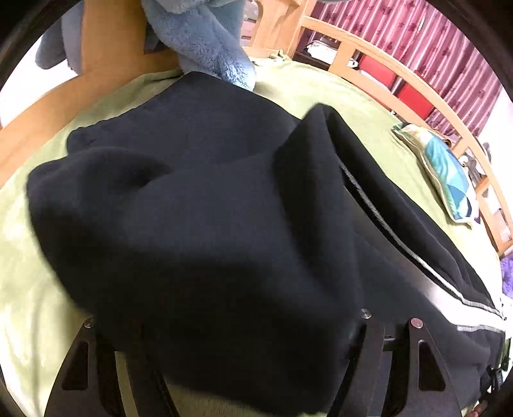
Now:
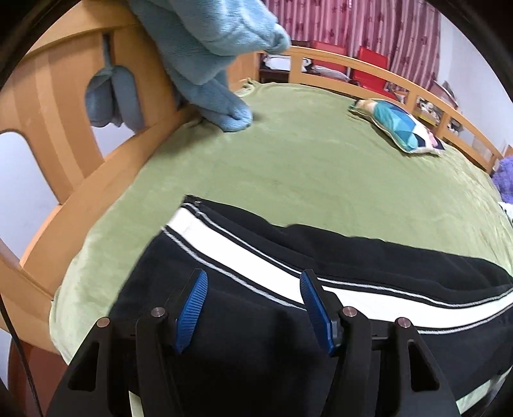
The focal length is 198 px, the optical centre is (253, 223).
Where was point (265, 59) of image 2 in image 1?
[309, 46]
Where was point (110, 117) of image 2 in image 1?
[60, 55]
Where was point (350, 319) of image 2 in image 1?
on the gripper
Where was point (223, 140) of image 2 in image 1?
hidden
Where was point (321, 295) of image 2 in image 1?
on the gripper
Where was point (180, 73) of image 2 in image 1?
out of view
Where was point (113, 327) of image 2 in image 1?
on the gripper
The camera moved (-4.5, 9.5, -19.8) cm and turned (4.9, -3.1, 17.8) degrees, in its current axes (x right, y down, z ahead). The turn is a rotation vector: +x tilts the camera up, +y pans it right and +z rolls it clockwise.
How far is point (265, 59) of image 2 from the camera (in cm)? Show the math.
Match in image 1: (309, 46)
Lens distortion: too large to triangulate
Depth ≈ 138.1 cm
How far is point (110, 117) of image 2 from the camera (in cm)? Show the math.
Match in image 1: (60, 55)
Lens distortion: too large to triangulate
Depth ≈ 33.5 cm
